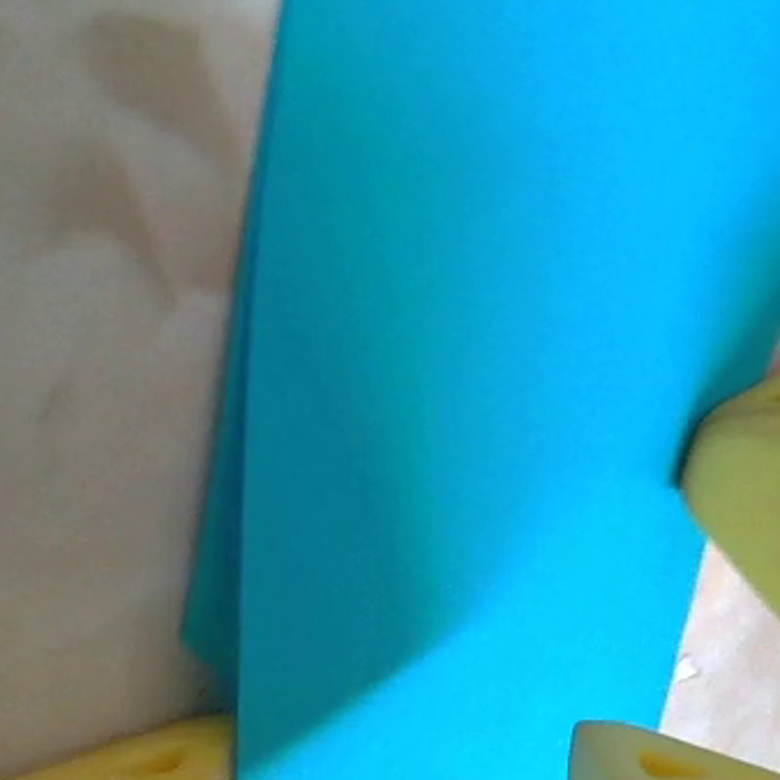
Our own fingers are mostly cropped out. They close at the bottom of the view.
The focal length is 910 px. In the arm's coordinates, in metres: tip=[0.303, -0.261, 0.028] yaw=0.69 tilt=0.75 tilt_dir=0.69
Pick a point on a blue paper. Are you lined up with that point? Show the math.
Blue paper: pixel (571, 100)
Where the gripper would land if lowered straight down: (338, 702)
Error right in the image ≈ 0.032 m
Error up in the image ≈ 0.062 m
Image right, in the arm's axes = (cos(yaw), sin(yaw)) = (cos(0.69), sin(0.69)) = (0.771, 0.637)
Image up, in the arm's axes = (-sin(yaw), cos(yaw)) = (-0.637, 0.771)
Move = error right * image right + error up * image up = 0.032 * (0.771, 0.637) + 0.062 * (-0.637, 0.771) = (-0.015, 0.068) m
Goal = tip + move = (0.303, -0.261) + (-0.015, 0.068) = (0.288, -0.193) m
Length of the move = sqrt((-0.015)^2 + 0.068^2) = 0.070 m
Lined up (within 0.02 m)? 0.070 >= 0.02, so no
